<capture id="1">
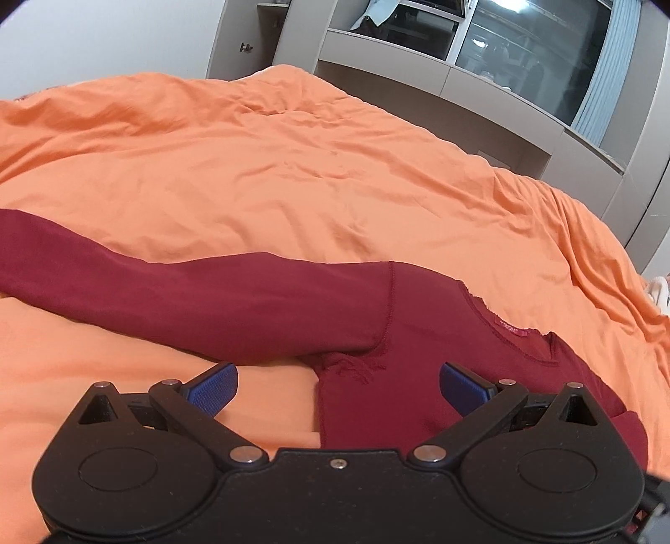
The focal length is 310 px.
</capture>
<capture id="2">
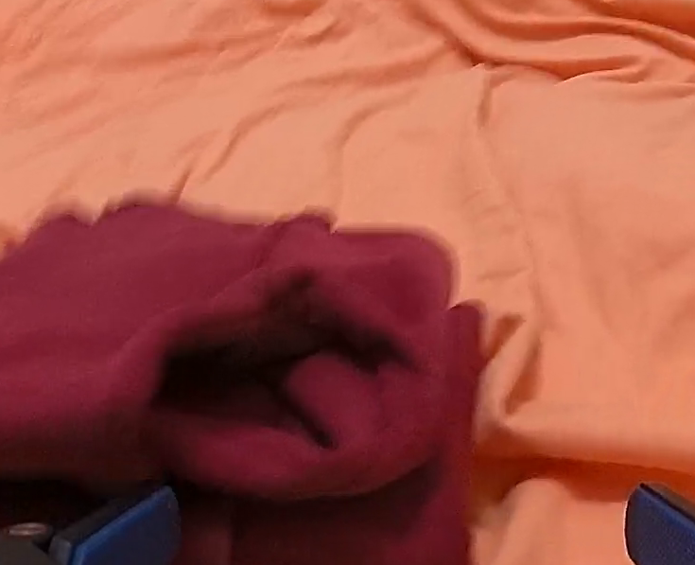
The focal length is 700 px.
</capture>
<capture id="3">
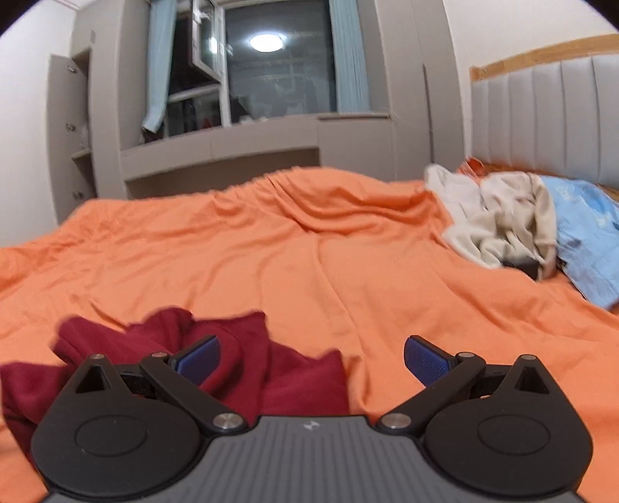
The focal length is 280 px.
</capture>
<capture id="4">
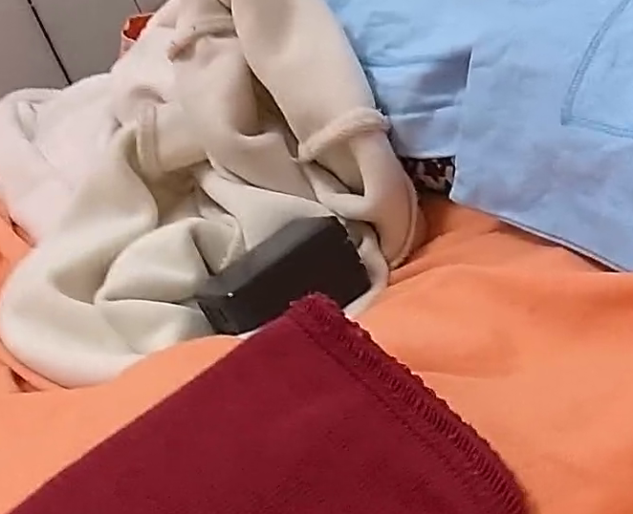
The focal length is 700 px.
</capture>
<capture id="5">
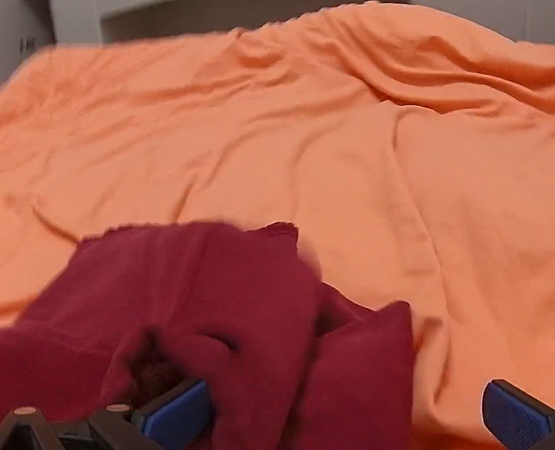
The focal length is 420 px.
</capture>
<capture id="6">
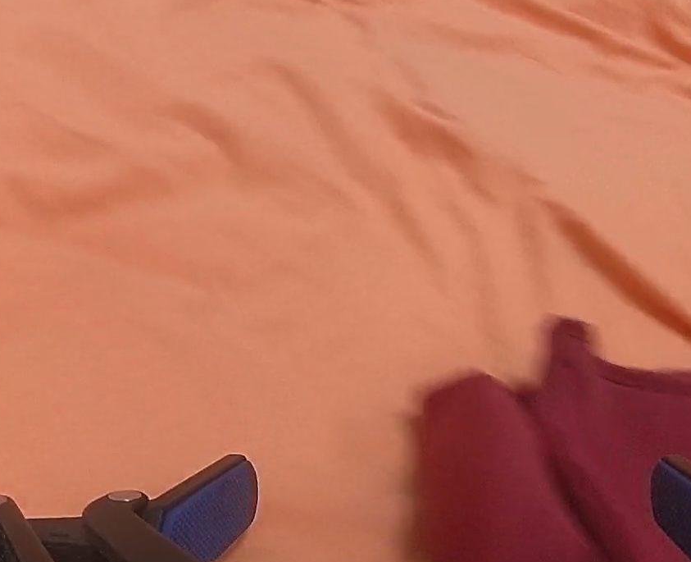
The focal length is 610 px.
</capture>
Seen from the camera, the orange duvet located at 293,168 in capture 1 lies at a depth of 570 mm.
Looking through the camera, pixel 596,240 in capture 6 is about 340 mm away.
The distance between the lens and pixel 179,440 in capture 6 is 190 mm.
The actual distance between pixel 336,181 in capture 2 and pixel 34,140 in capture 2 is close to 388 mm.
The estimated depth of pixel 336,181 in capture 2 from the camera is 494 mm.
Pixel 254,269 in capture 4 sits 295 mm from the camera.
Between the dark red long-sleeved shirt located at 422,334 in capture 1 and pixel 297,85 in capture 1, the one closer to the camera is the dark red long-sleeved shirt located at 422,334 in capture 1.
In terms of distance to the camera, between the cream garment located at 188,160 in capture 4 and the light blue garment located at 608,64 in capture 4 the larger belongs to the cream garment.
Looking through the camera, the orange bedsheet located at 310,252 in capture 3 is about 549 mm away.
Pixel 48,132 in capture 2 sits 696 mm from the camera.
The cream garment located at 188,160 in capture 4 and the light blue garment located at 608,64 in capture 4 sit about 221 mm from each other.
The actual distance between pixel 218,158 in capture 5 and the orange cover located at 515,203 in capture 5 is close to 345 mm.
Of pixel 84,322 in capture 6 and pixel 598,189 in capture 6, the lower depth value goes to pixel 84,322 in capture 6.
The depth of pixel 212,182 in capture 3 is 1817 mm.
